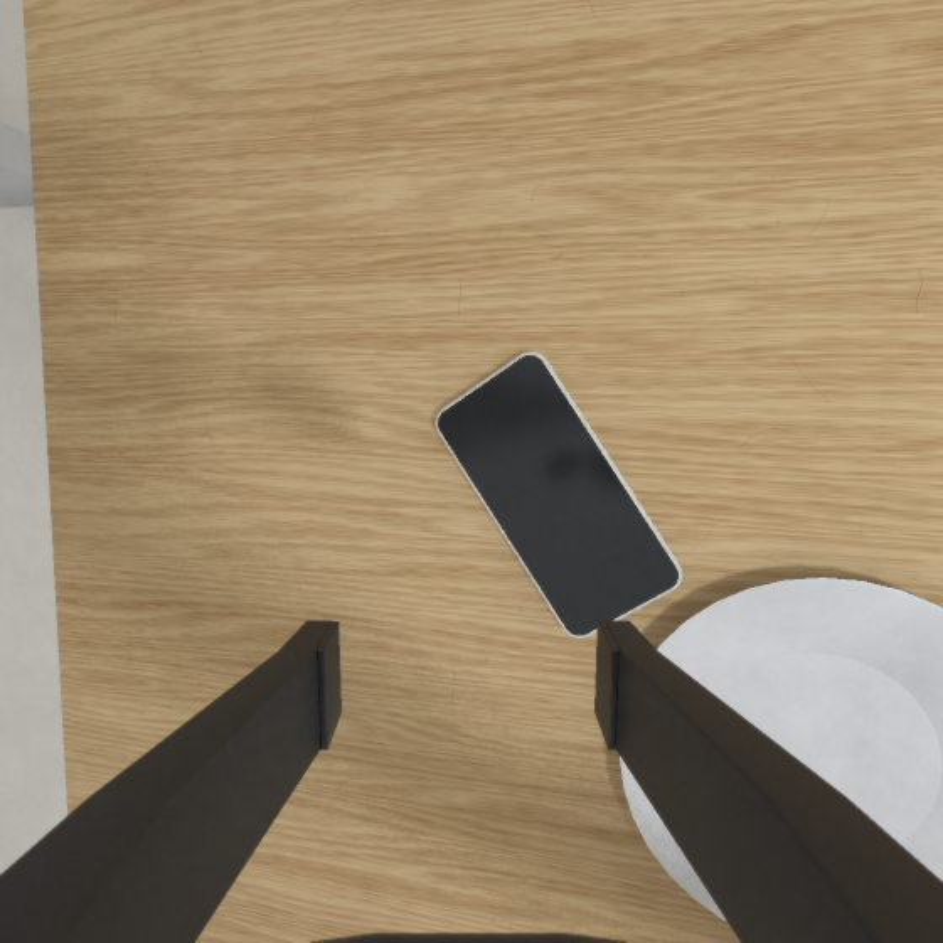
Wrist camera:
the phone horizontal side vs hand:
right
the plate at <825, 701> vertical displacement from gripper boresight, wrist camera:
0.11 m down
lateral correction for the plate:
right
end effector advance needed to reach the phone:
0.22 m
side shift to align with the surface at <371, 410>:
0.06 m left
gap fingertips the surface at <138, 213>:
0.41 m
